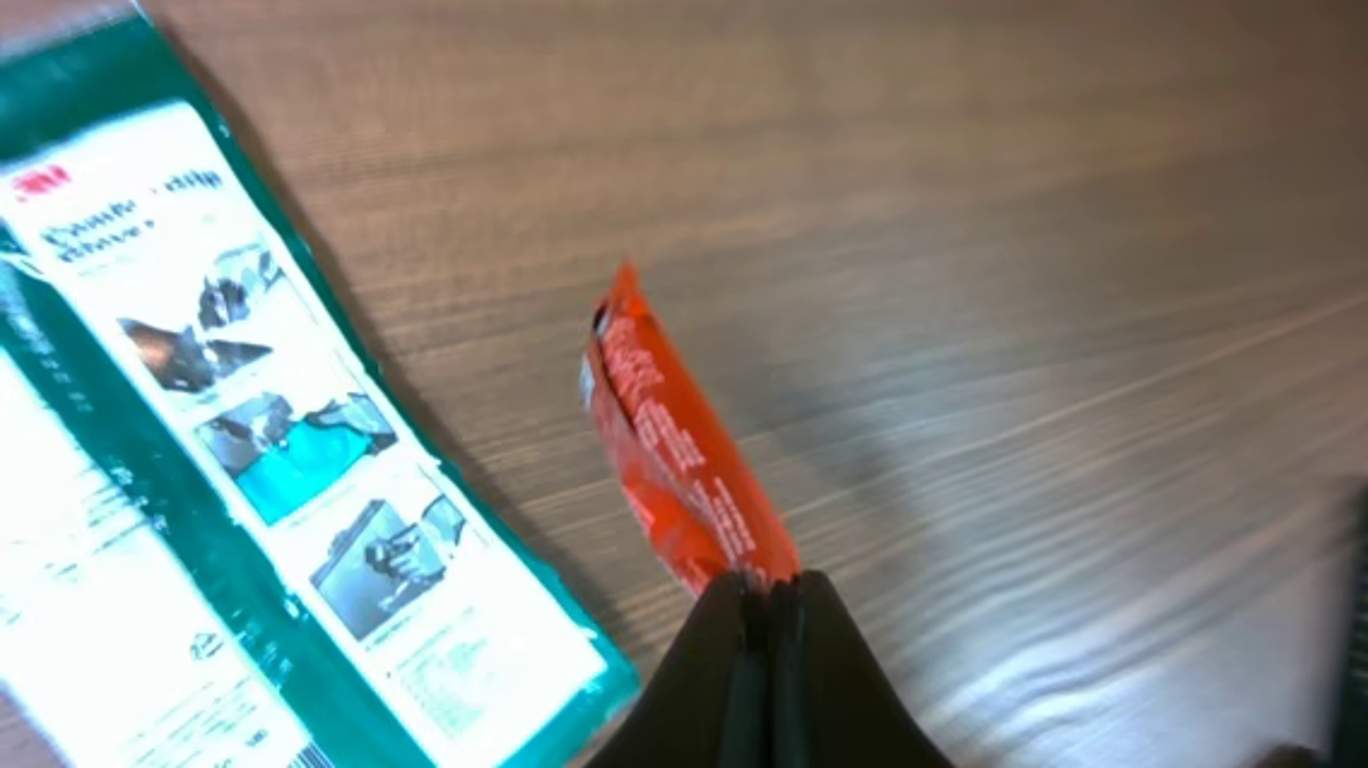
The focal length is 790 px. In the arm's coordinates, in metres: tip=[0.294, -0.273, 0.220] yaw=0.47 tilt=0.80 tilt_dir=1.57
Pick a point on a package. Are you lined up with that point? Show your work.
Package: pixel (258, 499)
Where the gripper would land, going straight down: (521, 554)
Gap right in the image ≈ -0.083 m
Gap up in the image ≈ 0.018 m
Image right, in the arm's axes = (cos(yaw), sin(yaw)) = (cos(0.47), sin(0.47)) = (0.892, 0.453)
Image up, in the arm's axes = (-sin(yaw), cos(yaw)) = (-0.453, 0.892)
Move = gap right × image right + gap up × image up = -0.083 × (0.892, 0.453) + 0.018 × (-0.453, 0.892) = (-0.082, -0.022) m
Goal = tip + move = (0.294, -0.273) + (-0.082, -0.022) = (0.212, -0.295) m
Distance to move = √((-0.082)² + (-0.022)²) = 0.085 m
Lined up (within 0.02 m)? 0.085 ≥ 0.02, so no
